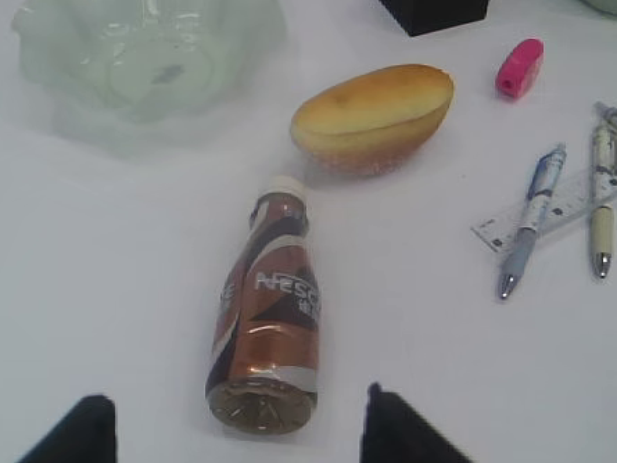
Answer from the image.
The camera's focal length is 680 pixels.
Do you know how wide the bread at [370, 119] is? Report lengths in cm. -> 6.6 centimetres
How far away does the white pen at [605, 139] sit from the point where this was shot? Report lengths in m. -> 0.483 metres
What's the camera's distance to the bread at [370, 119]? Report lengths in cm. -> 44.4 centimetres
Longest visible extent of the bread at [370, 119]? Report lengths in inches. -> 4.2 inches
